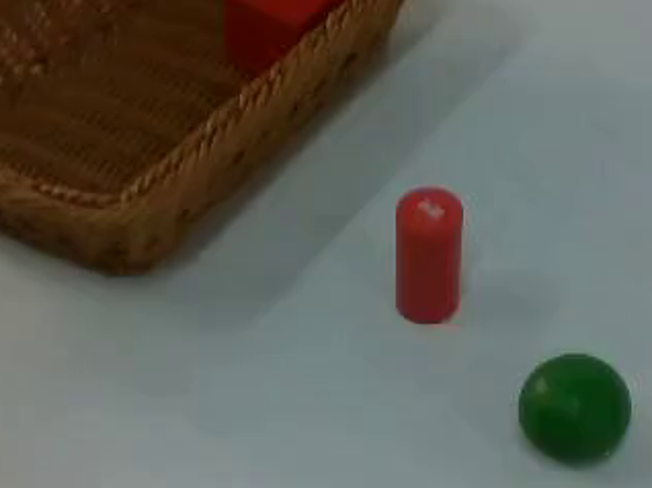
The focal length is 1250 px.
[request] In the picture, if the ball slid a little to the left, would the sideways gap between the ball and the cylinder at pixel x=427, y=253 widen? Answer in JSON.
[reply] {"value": "no"}
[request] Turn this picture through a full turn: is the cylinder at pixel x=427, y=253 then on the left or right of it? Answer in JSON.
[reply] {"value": "right"}
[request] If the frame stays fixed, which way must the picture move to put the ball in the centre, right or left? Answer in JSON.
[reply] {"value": "left"}
